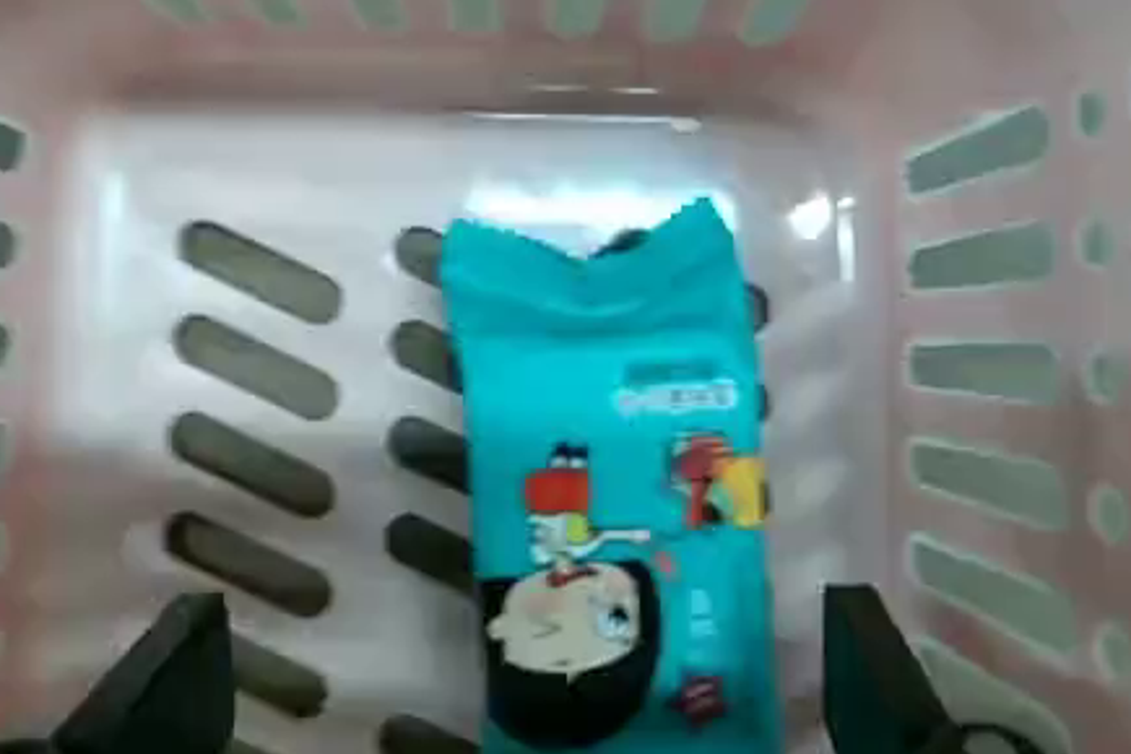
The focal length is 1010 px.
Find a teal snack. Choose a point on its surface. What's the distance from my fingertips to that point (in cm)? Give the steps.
Where the fingertips would meet: pixel (536, 596), depth ≈ 15.6 cm
Teal snack: pixel (630, 497), depth ≈ 15.6 cm
Forward = object depth − fingertip depth = 15.6 − 15.6 = 0.0 cm
Right of the fingertips ≈ 1.5 cm
Down from the fingertips ≈ -1.5 cm
Straight-line distance = √(forward² + right² + down²) = √(0.0² + 1.5² + (-1.5)²) = 2.1 cm
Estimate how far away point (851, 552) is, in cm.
19.0
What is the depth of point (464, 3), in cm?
16.5
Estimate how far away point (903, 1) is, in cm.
15.2
